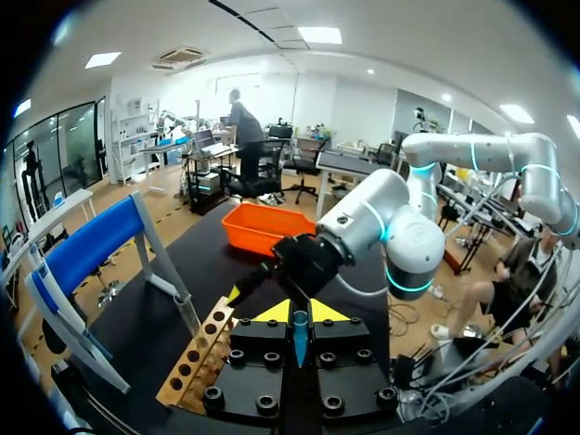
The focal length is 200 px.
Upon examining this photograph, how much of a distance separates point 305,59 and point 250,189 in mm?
3474

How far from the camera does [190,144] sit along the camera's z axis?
95.03 inches

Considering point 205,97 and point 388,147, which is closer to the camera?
point 388,147

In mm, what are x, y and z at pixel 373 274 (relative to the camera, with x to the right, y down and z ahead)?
(254, 172, 547)

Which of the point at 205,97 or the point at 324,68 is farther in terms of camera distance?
the point at 205,97

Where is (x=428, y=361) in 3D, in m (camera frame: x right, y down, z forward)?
(0.752, 0.782, 0.657)

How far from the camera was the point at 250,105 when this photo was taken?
16.074 feet

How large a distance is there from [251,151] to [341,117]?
3.610 meters

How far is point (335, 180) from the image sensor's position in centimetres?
381.2

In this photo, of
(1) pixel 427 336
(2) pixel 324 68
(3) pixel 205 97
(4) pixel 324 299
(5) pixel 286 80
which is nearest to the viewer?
(4) pixel 324 299

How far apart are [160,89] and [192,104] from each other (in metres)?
1.346

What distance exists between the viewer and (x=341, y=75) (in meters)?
3.908

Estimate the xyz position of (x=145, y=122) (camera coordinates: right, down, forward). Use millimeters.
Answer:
(-3393, -2252, 3280)

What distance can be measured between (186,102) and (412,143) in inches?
237.66

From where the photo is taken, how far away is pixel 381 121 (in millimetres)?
4241

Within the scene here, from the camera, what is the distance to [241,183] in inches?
67.47

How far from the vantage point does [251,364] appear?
0.206 ft

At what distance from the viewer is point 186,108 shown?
14.686ft

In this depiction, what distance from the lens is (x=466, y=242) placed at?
218.2cm

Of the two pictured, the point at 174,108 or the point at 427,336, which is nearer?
the point at 427,336

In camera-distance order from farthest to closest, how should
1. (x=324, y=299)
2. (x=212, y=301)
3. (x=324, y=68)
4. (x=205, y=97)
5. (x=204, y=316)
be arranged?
(x=205, y=97)
(x=324, y=68)
(x=324, y=299)
(x=212, y=301)
(x=204, y=316)

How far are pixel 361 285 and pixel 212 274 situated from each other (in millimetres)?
416

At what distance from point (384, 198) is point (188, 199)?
2.813 metres
